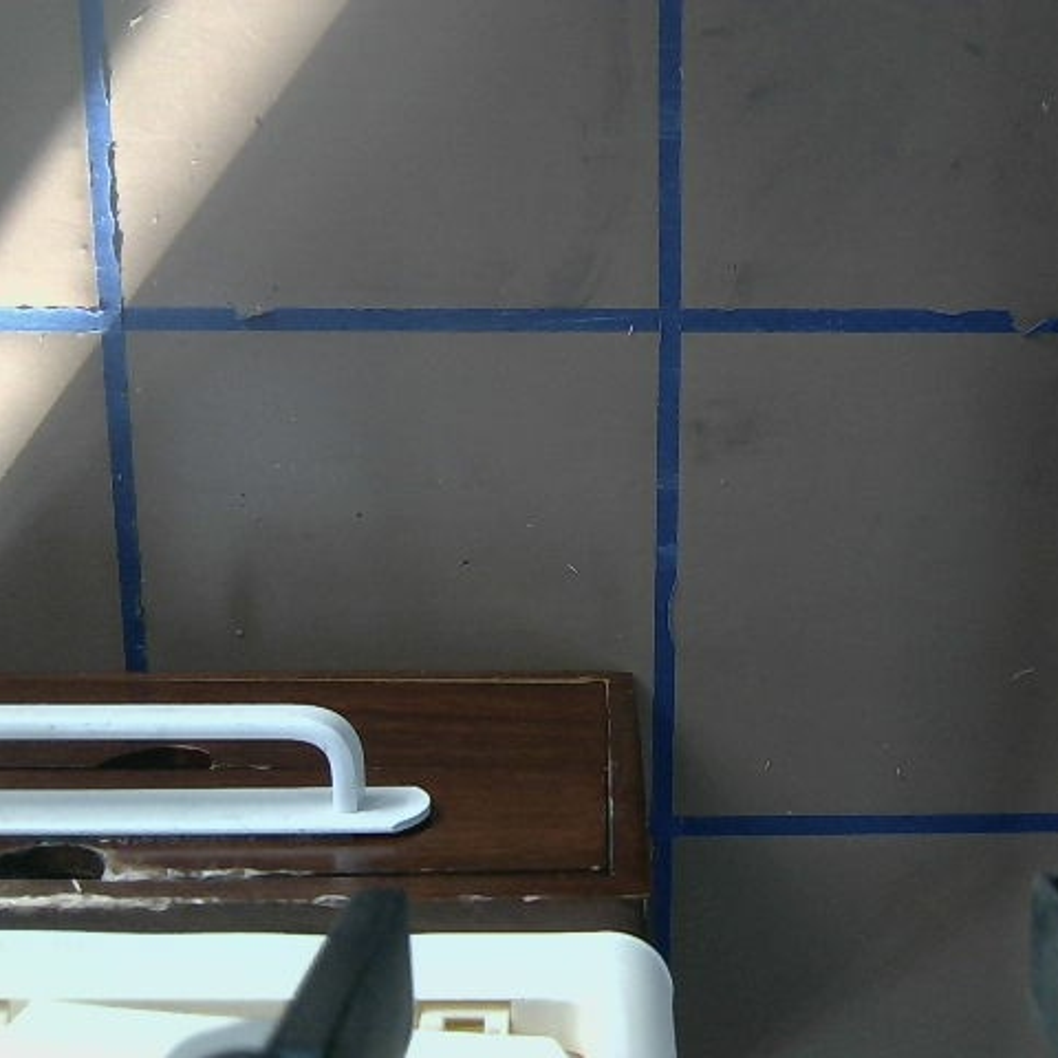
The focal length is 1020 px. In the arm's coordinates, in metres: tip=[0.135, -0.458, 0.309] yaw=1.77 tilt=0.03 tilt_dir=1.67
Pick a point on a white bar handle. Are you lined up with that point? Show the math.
White bar handle: pixel (267, 721)
Going straight down, the gripper lands at: (648, 588)
Offset right in the image ≈ -0.126 m
Offset up in the image ≈ -0.017 m
Image right, in the arm's axes = (cos(yaw), sin(yaw)) = (cos(1.77), sin(1.77)) = (-0.198, 0.980)
Image up, in the arm's axes = (-sin(yaw), cos(yaw)) = (-0.980, -0.198)
Move = offset right × image right + offset up × image up = -0.126 × (-0.198, 0.980) + (-0.017) × (-0.980, -0.198) = (0.042, -0.120) m
Goal = tip + move = (0.135, -0.458) + (0.042, -0.120) = (0.177, -0.578) m
Distance to move = √(0.042² + (-0.120)²) = 0.127 m
Lined up (within 0.02 m)? 0.127 ≥ 0.02, so no
